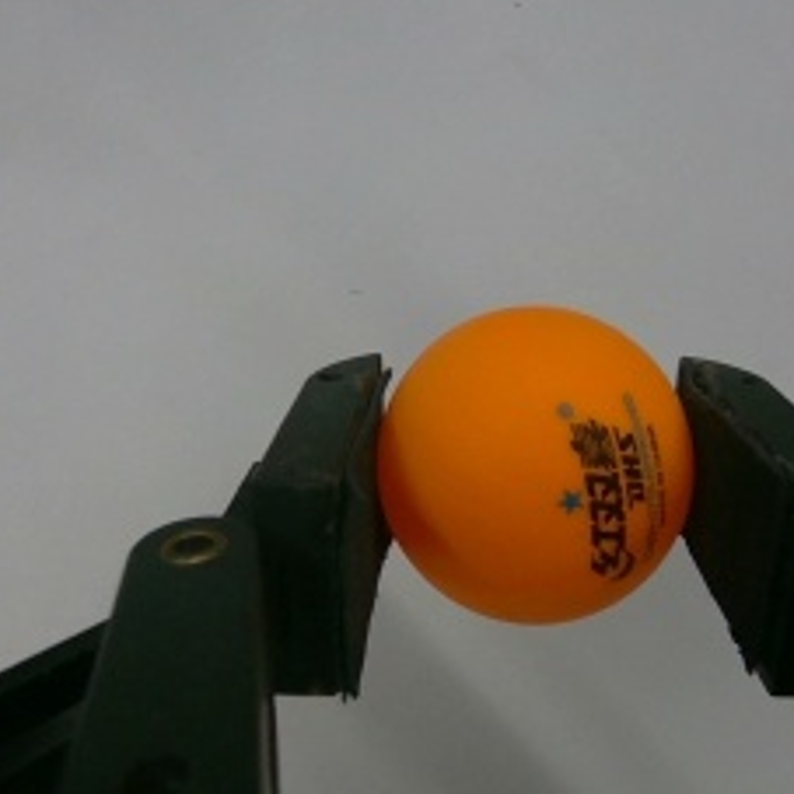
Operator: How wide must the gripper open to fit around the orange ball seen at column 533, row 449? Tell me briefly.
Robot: Width-wise, the orange ball seen at column 533, row 449 comes in at 3.5 centimeters.
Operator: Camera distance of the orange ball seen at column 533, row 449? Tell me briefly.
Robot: Measured from the camera, the orange ball seen at column 533, row 449 is 7.4 centimeters away.
